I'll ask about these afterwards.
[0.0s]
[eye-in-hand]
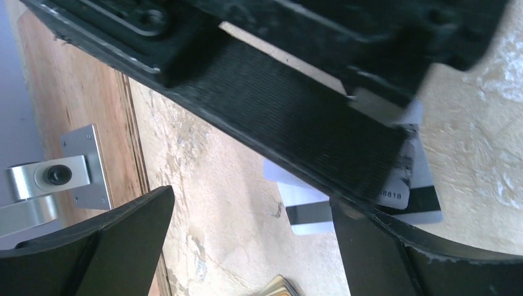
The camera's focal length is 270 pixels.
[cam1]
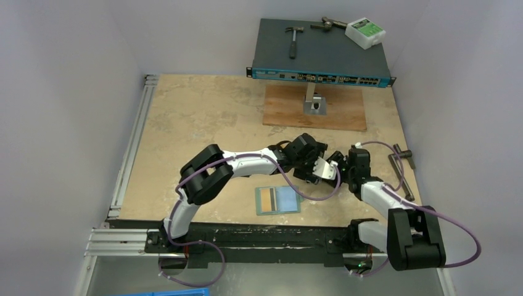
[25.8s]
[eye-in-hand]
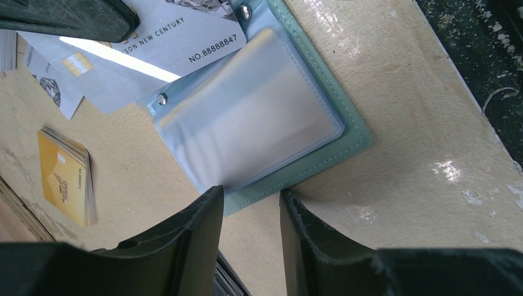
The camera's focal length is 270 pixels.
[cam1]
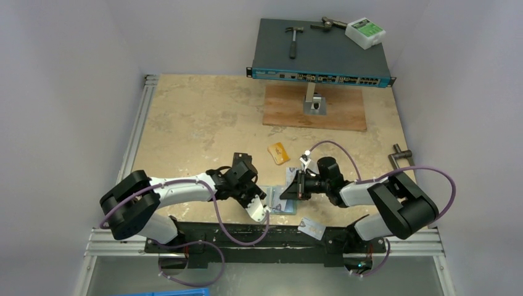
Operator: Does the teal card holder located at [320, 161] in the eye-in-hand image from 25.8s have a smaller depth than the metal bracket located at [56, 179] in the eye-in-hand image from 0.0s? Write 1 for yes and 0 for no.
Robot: 1
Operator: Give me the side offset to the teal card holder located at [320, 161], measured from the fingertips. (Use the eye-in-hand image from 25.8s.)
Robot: right 35 millimetres
